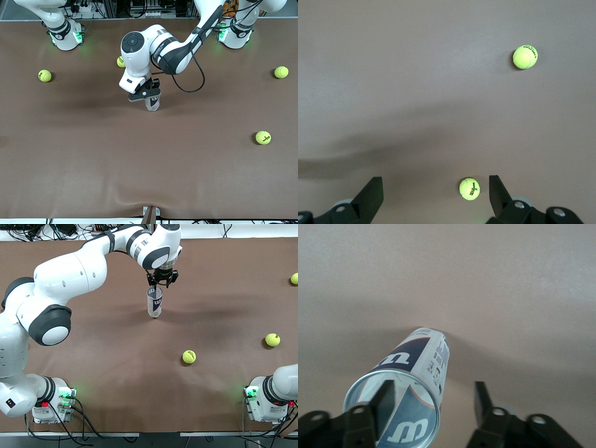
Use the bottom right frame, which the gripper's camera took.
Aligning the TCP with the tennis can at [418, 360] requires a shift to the left.
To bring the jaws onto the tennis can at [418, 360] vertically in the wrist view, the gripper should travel 24 mm up.
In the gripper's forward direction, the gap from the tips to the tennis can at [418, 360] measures 24 mm.
